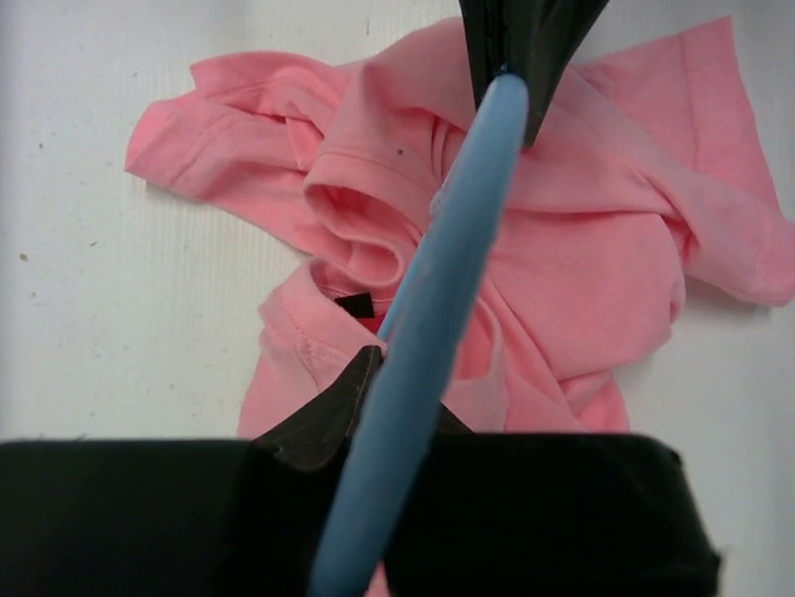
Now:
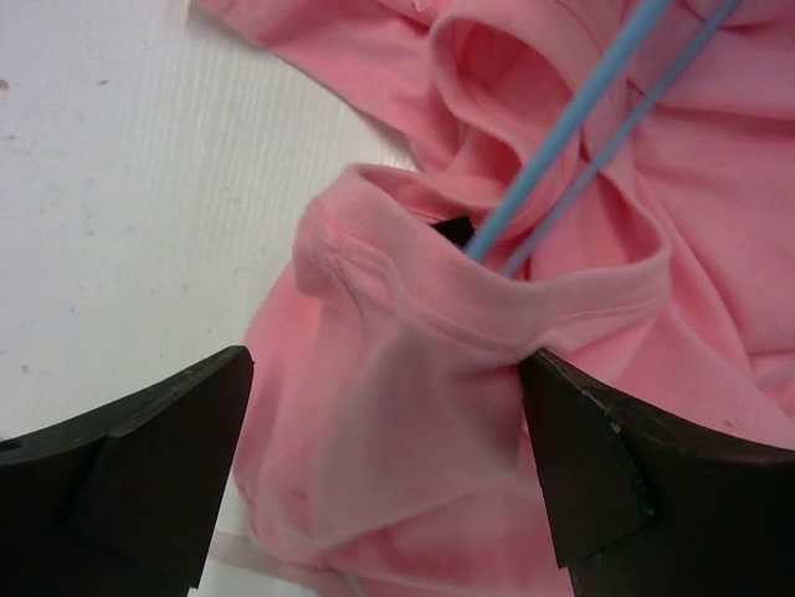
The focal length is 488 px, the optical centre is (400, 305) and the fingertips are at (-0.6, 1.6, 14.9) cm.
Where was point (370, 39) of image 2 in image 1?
[274, 188]
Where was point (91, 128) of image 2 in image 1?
[89, 279]
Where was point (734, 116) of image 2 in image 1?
[530, 213]
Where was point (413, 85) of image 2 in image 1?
[308, 216]
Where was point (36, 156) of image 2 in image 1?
[53, 305]
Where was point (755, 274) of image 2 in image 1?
[552, 323]
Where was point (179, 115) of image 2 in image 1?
[150, 259]
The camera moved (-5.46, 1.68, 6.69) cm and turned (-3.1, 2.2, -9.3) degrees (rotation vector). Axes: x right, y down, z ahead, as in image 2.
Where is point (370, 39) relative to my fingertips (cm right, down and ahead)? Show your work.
Same point in image 1: (274, 188)
Lens distortion: small
Corrected for the turn = (274, 188) rotated by (3.1, -2.2, 9.3) degrees = (275, 137)
Parallax in y = 137 - 39 = 98 px
Pixels from centre = 137 - 305 = -168 px
Depth = (focal length * move down - pixels from centre * move ahead) / parallax = (488 * 1.68 - (-168) * 6.69) / 98 = (819.84 - (-1123.92)) / 98 = 1943.76 / 98 = 19.8 cm
Right of the camera = (x - centre x) * depth / focal length = (370 - 400) * 19.8 / 488 = -1.2 cm
Down from the camera = (y - centre y) * depth / focal length = (39 - 305) * 19.8 / 488 = -10.8 cm
From the fingertips = (right, down, depth) - fingertips = (-1.2, -10.8, 19.8) - (-0.6, 1.6, 14.9) = (-0.6, -12.4, 4.9) cm
If I closed now, would that point be between the fingertips? no
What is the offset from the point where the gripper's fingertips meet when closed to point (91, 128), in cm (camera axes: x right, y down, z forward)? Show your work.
Same point in image 1: (89, 279)
Lens distortion: small
Corrected for the turn = (89, 279) rotated by (3.1, -2.2, 9.3) degrees = (70, 198)
Parallax in y = 198 - 128 = 70 px
Pixels from centre = 198 - 305 = -107 px
Depth = (focal length * move down - pixels from centre * move ahead) / parallax = (488 * 1.68 - (-107) * 6.69) / 70 = (819.84 - (-715.83)) / 70 = 1535.67 / 70 = 21.9 cm
Right of the camera: about -14.1 cm
Down from the camera: about -8.1 cm
From the fingertips = (right, down, depth) - fingertips = (-14.1, -8.1, 21.9) - (-0.6, 1.6, 14.9) = (-13.5, -9.7, 7.0) cm
If I closed now, would that point be between the fingertips? no
